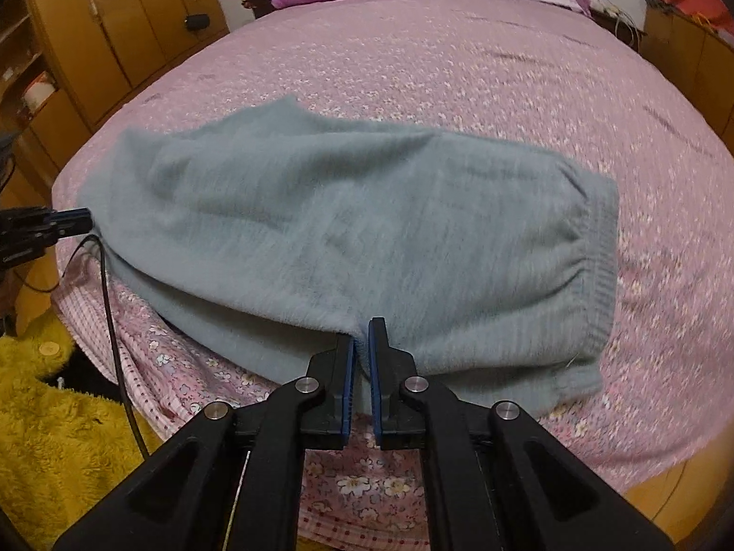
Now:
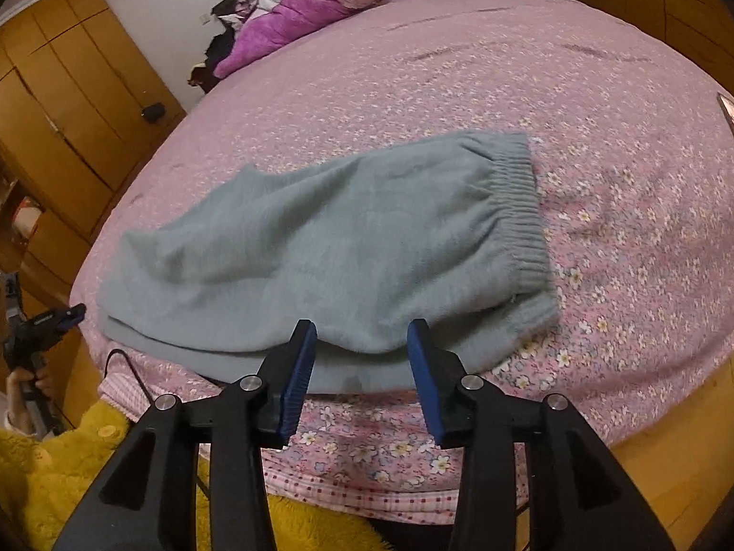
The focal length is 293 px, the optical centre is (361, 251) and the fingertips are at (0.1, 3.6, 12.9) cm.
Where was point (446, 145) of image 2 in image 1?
[542, 162]
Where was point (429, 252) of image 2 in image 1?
[504, 283]
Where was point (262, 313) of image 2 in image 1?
[252, 267]
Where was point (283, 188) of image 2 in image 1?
[326, 133]
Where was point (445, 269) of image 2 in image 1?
[512, 307]
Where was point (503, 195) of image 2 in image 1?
[591, 244]
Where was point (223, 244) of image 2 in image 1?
[233, 169]
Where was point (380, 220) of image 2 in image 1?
[444, 215]
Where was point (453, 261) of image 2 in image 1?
[524, 302]
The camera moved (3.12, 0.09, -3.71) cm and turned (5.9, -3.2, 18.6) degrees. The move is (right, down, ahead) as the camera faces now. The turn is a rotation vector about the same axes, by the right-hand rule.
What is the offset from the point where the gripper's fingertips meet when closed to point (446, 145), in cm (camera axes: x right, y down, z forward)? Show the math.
Match in image 1: (542, 162)
Lens distortion: too large to triangulate
Estimated depth ≈ 17.0 cm
Right of the camera ≈ 5.3 cm
Down from the camera ≈ -6.7 cm
Offset = (right, down, depth) - fingertips = (5.3, -6.7, 17.0) - (0.1, 3.6, 12.9) = (5.2, -10.3, 4.1) cm
Is that point where the fingertips would close? no
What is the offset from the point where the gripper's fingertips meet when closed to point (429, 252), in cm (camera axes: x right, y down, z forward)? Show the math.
Match in image 1: (504, 283)
Lens distortion: too large to triangulate
Estimated depth ≈ 14.3 cm
Right of the camera = (x - centre x) · depth / focal length = (429 - 361) · 14.3 / 293 = 3.3 cm
Down from the camera = (y - centre y) · depth / focal length = (252 - 251) · 14.3 / 293 = 0.0 cm
Offset = (right, down, depth) - fingertips = (3.3, 0.0, 14.3) - (0.1, 3.6, 12.9) = (3.2, -3.6, 1.4) cm
Is that point where the fingertips would close? no
